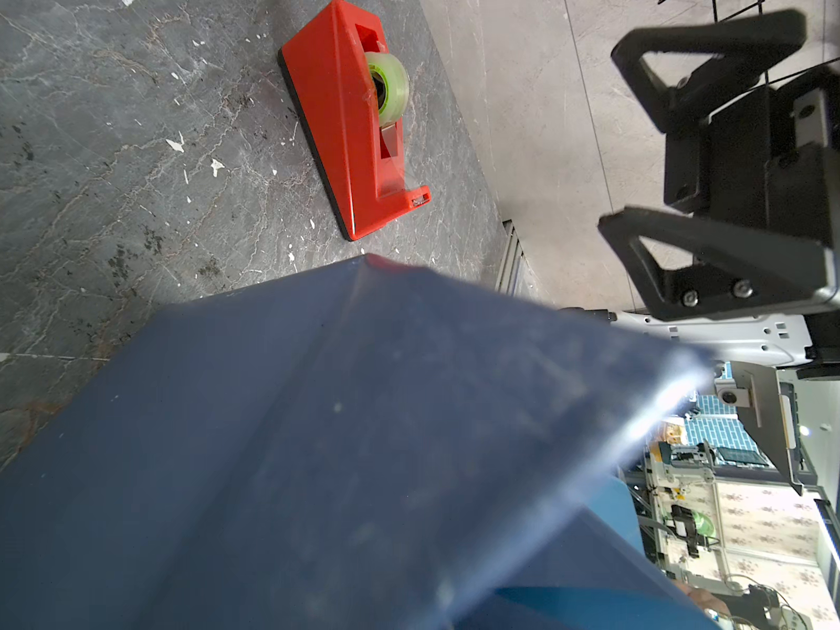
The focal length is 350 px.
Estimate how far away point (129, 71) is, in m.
0.191
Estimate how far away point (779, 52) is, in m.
0.162
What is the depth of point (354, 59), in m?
0.251
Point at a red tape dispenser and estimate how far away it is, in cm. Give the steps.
Pixel: (350, 125)
Edges: (309, 133), (408, 96)
Size in pixels = sqrt((408 - 309)^2 + (133 - 96)^2) = 106 px
Real size ≈ 8.2 cm
Distance = focal length * real size / size in pixels = 350 * 8.2 / 106 = 27.1 cm
